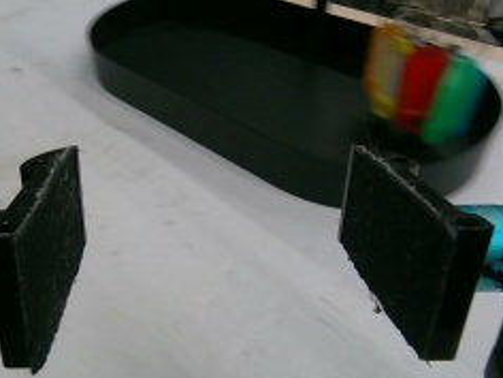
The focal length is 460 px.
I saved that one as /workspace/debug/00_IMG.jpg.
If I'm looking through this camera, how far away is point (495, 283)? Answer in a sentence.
That's 83 millimetres.
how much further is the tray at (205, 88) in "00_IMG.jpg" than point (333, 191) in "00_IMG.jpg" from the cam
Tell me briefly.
by 94 millimetres
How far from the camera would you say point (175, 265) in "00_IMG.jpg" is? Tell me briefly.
Roughly 216 millimetres.
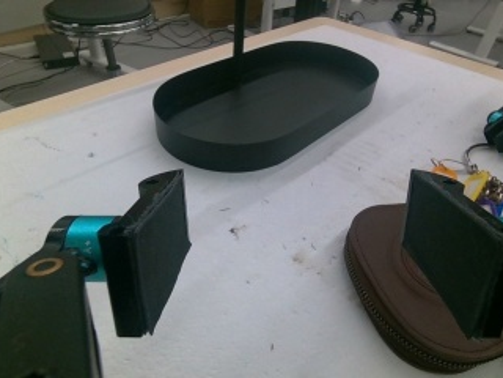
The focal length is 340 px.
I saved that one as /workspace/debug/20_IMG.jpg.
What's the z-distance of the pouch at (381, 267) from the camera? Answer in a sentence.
I'd say 199 millimetres.
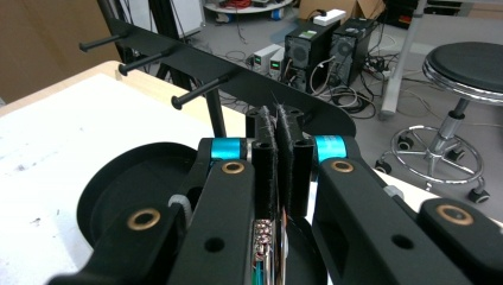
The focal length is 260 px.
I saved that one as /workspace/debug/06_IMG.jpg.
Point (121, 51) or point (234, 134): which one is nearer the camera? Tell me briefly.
Point (234, 134), by the look of it.
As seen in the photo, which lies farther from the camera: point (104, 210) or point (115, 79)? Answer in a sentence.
The farther one is point (115, 79).
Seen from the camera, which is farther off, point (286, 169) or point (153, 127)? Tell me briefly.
Probably point (153, 127).
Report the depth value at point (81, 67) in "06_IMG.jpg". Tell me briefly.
Approximately 1711 millimetres.
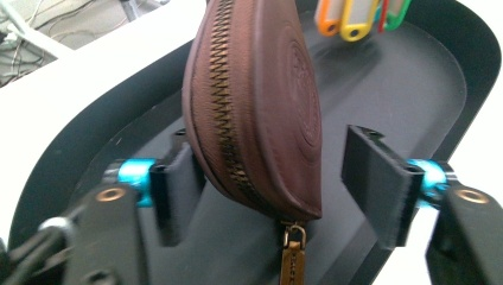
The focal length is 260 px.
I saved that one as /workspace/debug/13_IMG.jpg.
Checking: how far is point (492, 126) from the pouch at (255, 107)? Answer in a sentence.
That's roughly 171 millimetres.
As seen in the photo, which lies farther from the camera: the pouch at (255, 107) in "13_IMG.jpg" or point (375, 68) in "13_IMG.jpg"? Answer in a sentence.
Point (375, 68) in "13_IMG.jpg" is deeper.
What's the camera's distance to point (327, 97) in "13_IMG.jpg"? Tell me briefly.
Roughly 176 millimetres from the viewpoint.
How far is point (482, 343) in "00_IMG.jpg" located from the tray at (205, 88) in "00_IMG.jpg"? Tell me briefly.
231 millimetres or so.
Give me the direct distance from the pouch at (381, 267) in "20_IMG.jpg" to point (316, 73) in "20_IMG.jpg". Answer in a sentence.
They're about 338 millimetres apart.
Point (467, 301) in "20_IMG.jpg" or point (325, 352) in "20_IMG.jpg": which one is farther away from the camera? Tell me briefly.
point (325, 352) in "20_IMG.jpg"
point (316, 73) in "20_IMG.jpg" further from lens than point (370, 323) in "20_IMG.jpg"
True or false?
true
